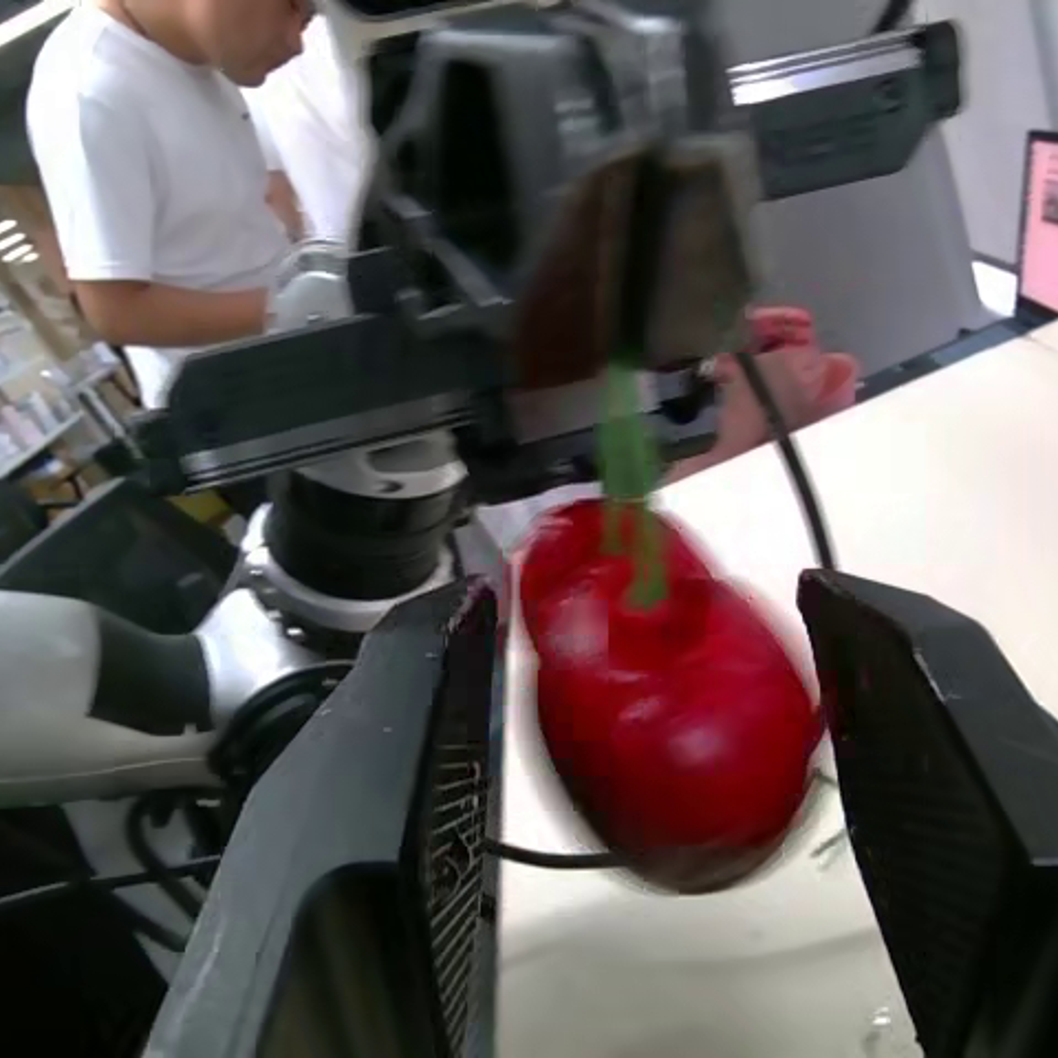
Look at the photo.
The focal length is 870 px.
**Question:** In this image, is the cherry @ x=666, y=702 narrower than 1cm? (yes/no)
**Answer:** No

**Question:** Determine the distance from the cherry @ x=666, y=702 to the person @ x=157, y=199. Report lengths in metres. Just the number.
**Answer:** 1.046

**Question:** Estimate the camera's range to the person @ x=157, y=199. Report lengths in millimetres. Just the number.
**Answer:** 932

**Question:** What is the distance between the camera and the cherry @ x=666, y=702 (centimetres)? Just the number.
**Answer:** 7.9

